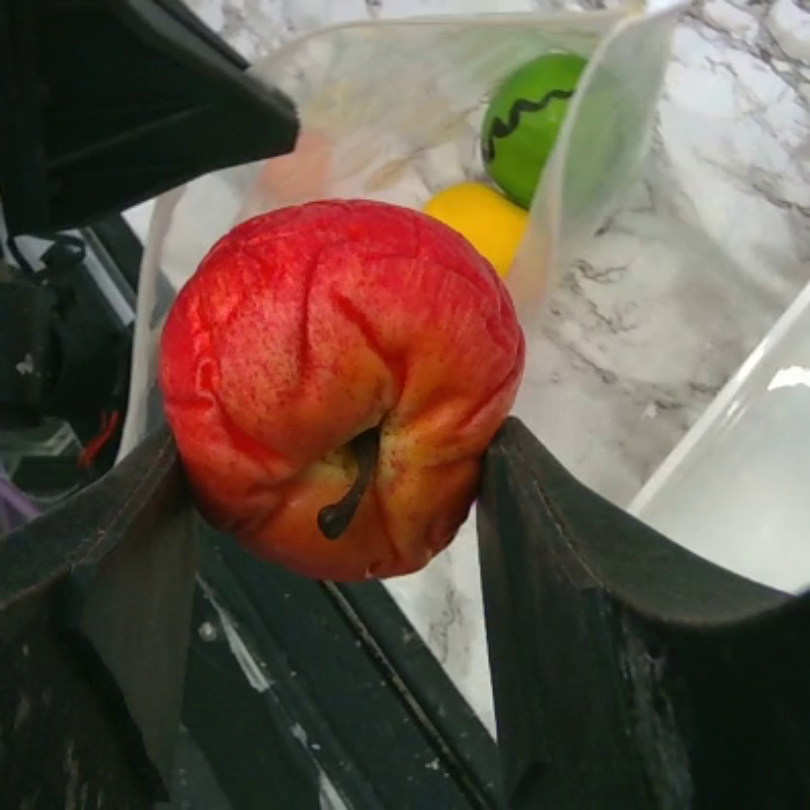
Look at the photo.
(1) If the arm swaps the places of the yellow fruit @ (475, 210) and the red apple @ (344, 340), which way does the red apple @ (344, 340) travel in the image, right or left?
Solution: right
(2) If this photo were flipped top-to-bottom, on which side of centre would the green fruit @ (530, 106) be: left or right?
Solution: right
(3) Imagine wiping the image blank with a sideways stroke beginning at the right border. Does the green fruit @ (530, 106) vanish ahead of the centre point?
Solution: yes
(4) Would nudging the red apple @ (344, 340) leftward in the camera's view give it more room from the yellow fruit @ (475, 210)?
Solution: yes
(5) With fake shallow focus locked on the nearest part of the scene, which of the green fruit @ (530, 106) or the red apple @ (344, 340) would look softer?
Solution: the green fruit
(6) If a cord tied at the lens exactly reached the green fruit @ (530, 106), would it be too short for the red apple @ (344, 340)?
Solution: no
